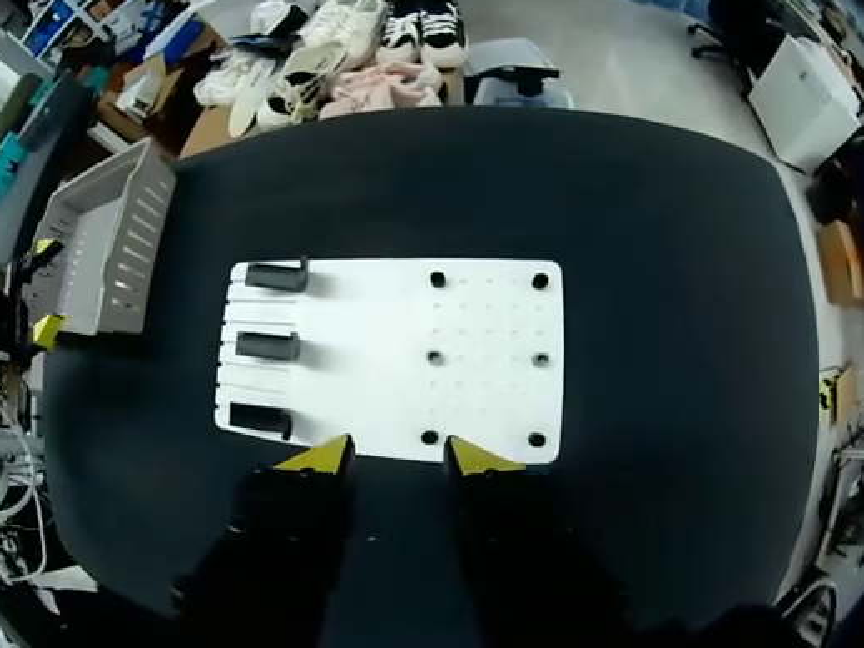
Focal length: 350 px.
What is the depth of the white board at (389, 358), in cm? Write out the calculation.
Real span ≈ 15.8 cm
Edge pixels: (388, 456), (391, 260)
Apparent span = √((391 − 388)² + (456 − 260)²) = 196 px
Depth = focal length × real span ÷ apparent span = 350 × 15.8 ÷ 196 = 28.2 cm
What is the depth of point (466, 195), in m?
0.298
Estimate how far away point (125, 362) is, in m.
0.337
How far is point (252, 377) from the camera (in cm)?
28.9
